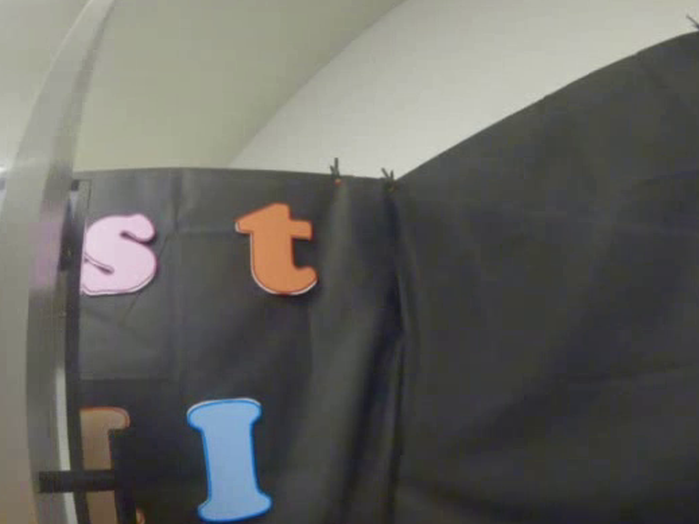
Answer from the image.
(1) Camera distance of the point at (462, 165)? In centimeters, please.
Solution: Approximately 98.2 cm
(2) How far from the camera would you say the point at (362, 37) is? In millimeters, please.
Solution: Approximately 1637 mm
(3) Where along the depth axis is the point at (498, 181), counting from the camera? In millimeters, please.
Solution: Approximately 883 mm
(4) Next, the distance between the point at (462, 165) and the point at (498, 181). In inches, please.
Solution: Approximately 5.0 in
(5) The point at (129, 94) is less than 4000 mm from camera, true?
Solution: Yes
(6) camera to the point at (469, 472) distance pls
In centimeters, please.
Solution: Approximately 70.6 cm
